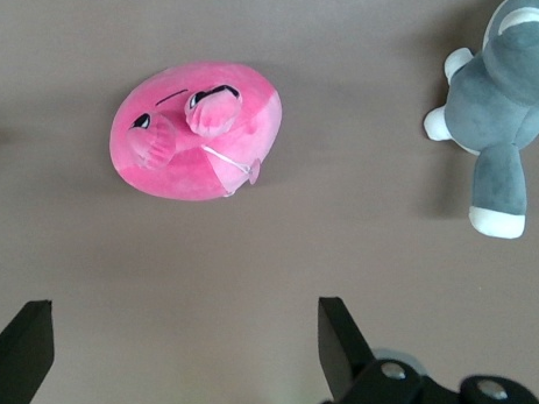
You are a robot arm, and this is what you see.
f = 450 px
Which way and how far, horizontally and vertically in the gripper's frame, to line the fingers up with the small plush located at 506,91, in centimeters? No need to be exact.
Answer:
30 centimeters right, 8 centimeters up
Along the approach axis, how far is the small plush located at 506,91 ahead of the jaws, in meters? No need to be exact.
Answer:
About 0.29 meters
